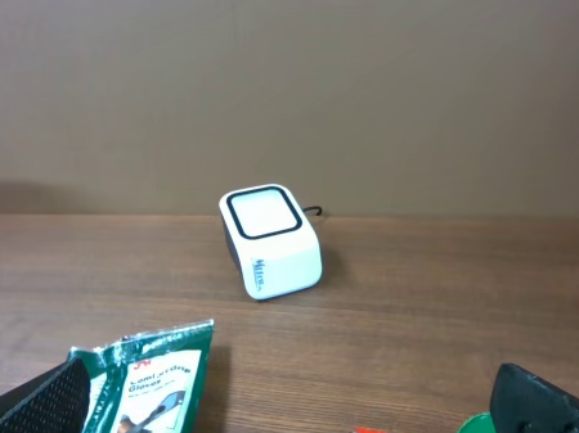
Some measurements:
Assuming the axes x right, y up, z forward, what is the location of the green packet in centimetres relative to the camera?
(-11.5, -11.9, 32.1)

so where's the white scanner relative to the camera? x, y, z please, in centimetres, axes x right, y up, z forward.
(-2.4, -1.5, 44.3)

